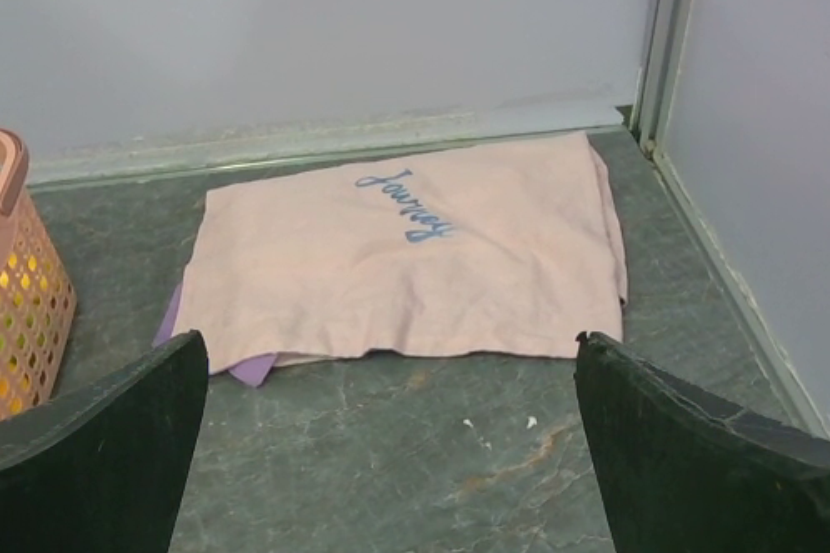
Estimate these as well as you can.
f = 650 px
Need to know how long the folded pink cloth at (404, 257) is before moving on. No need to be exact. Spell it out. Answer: Forty-two centimetres
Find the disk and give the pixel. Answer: Disk not found
